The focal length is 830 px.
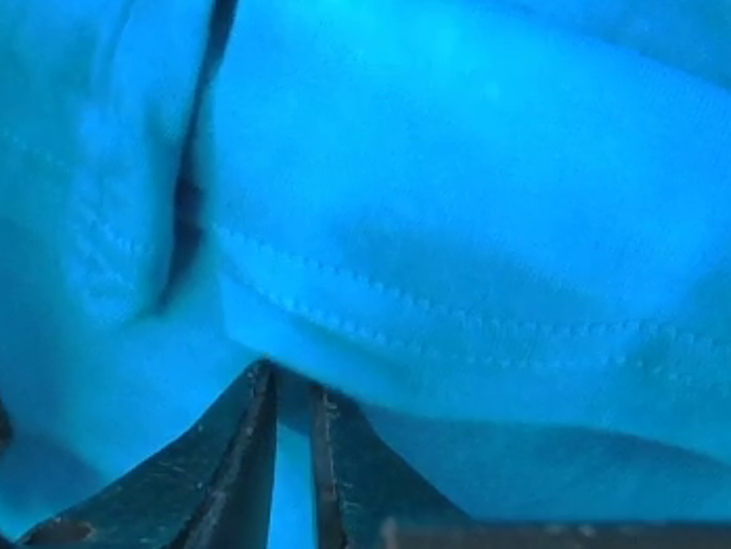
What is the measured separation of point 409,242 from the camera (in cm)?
10.7

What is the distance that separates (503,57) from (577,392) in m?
0.045

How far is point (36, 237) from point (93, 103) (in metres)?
0.040

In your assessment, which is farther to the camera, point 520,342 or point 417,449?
point 417,449

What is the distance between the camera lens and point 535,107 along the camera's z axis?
9.7 centimetres

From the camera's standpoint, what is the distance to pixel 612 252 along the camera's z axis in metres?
0.099

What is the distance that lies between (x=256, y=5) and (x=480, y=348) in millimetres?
52

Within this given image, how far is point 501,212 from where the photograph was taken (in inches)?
4.00

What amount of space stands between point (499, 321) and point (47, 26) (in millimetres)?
72

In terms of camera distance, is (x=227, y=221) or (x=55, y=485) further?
(x=55, y=485)

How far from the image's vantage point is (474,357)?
111 millimetres

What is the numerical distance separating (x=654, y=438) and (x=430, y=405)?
0.098ft

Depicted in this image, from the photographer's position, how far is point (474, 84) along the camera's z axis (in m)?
0.098

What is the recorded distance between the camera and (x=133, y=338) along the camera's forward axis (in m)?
0.143

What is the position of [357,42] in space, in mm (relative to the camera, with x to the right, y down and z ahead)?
(-1, -28, 99)

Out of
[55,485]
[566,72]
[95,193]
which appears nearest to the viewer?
[566,72]

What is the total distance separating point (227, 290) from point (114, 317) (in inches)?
0.80

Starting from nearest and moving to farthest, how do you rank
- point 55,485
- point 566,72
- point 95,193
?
point 566,72 → point 95,193 → point 55,485

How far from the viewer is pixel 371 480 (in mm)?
91

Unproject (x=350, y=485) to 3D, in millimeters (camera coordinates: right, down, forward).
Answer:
(-2, 23, 89)

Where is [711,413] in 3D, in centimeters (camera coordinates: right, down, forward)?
(4.4, 1.8, 10.6)

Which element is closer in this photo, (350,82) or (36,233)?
(350,82)

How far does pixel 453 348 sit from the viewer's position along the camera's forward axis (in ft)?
0.365
